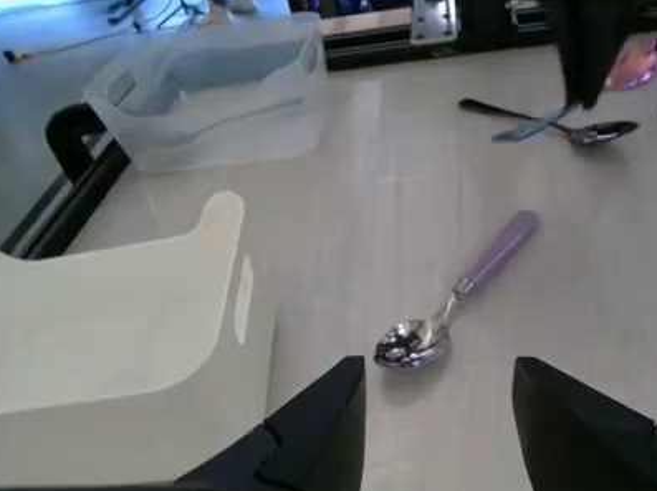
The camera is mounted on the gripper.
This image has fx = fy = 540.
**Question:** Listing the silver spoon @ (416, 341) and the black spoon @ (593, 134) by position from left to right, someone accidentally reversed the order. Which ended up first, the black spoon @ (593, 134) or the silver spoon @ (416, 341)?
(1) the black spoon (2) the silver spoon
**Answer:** (1) the black spoon

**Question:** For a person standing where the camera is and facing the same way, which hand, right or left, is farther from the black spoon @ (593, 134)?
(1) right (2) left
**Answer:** (2) left

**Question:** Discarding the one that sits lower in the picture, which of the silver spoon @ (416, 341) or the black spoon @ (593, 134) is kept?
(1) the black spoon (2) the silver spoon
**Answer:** (1) the black spoon

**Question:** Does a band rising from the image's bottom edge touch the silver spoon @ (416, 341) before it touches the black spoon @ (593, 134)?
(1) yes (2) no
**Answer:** (1) yes

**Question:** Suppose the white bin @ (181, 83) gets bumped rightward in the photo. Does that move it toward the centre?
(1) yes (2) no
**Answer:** (1) yes

